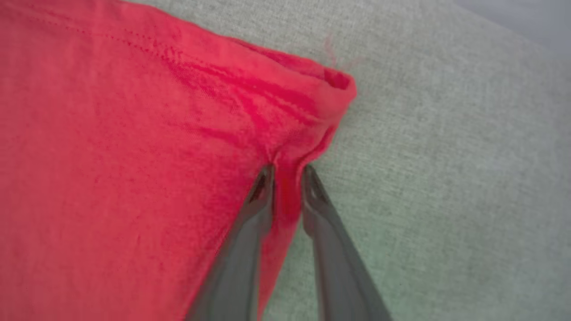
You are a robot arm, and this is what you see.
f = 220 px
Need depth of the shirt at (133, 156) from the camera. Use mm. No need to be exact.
87 mm

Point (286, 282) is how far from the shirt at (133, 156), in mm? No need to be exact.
81 mm

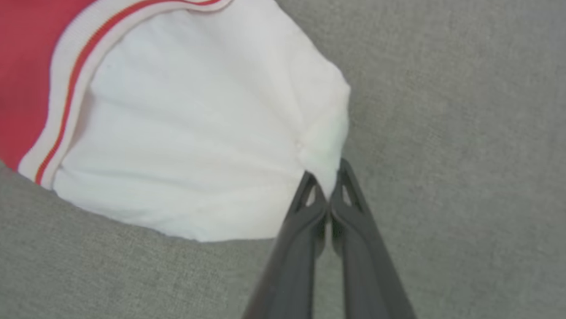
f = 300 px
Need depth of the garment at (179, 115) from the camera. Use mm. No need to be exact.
138 mm

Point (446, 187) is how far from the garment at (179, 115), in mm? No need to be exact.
137 mm

